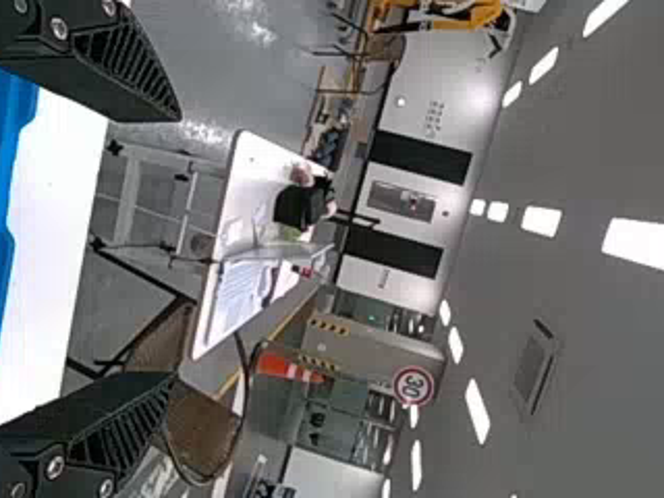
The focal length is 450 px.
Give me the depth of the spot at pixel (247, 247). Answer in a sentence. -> Along the camera's viewing axis, the spot at pixel (247, 247) is 4.4 feet out.
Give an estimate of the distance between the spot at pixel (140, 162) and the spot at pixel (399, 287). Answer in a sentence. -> The spot at pixel (140, 162) and the spot at pixel (399, 287) are 29.2 feet apart.
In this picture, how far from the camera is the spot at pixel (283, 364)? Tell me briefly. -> The depth of the spot at pixel (283, 364) is 16.0 feet.
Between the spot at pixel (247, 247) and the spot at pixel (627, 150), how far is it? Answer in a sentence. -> From the spot at pixel (627, 150) to the spot at pixel (247, 247) it is 11.3 feet.
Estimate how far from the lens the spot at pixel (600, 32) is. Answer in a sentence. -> Looking through the camera, the spot at pixel (600, 32) is about 16.0 feet away.
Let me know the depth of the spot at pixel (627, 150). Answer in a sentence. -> The z-distance from the camera to the spot at pixel (627, 150) is 11.4 feet.
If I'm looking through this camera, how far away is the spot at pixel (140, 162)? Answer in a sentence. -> In camera coordinates, the spot at pixel (140, 162) has a depth of 4.0 feet.
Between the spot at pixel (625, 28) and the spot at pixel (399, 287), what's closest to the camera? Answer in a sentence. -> Of the spot at pixel (625, 28) and the spot at pixel (399, 287), the camera is closer to the spot at pixel (625, 28).
